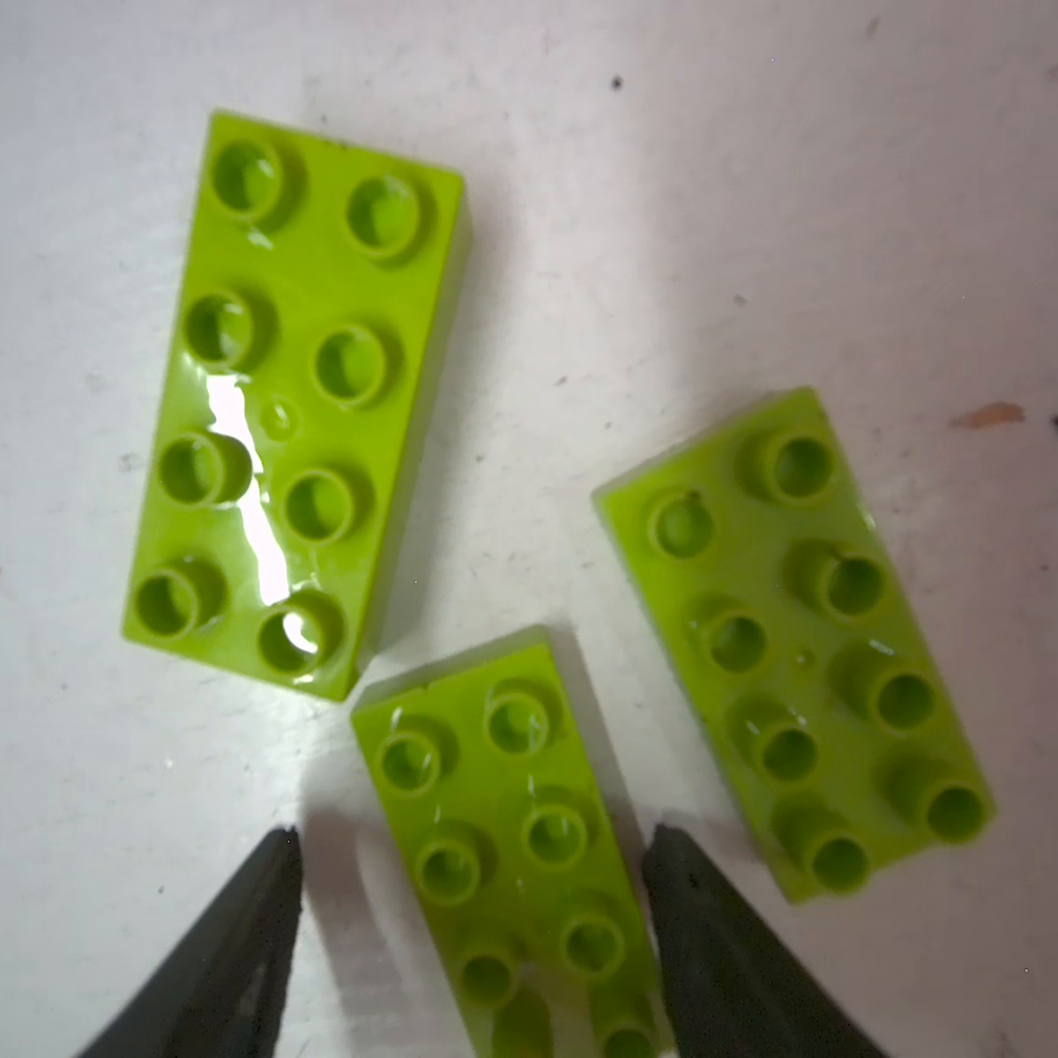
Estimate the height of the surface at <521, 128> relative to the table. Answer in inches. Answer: About 0.0 in
